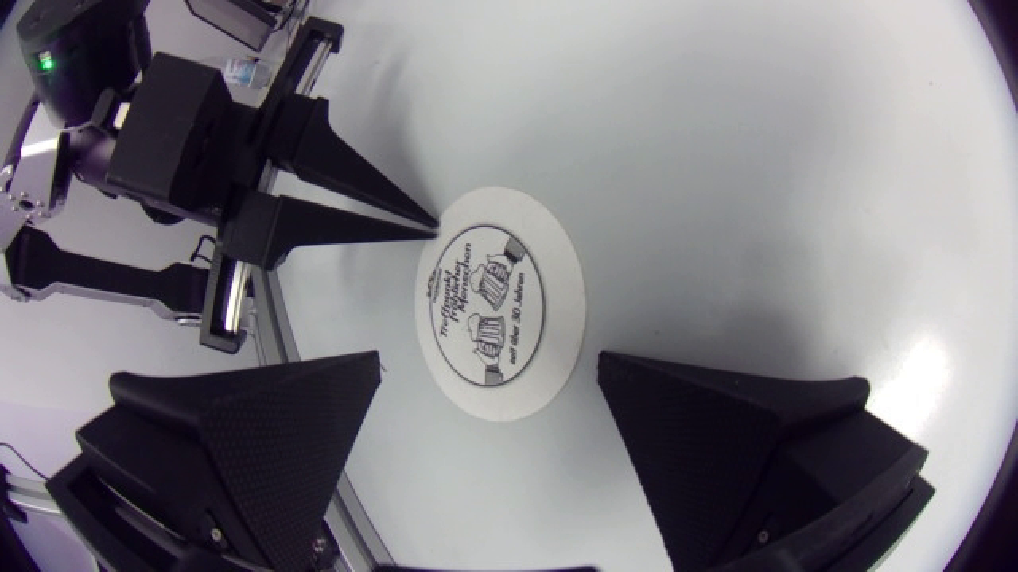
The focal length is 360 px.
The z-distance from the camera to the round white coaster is 6 inches.
